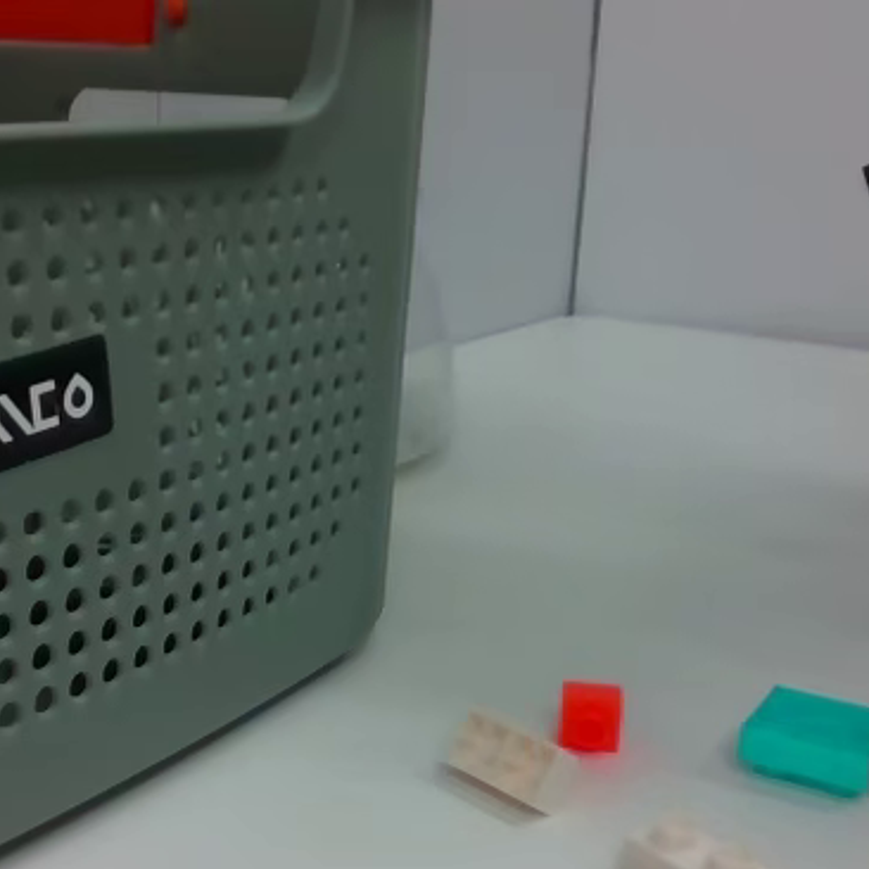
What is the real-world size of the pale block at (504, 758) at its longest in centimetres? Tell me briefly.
Probably 3.1 cm.
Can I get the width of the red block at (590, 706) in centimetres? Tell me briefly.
The red block at (590, 706): about 1.5 cm.
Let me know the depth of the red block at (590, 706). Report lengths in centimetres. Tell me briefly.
The depth is 37.9 cm.
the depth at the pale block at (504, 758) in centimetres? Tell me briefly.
I'd say 35.8 cm.
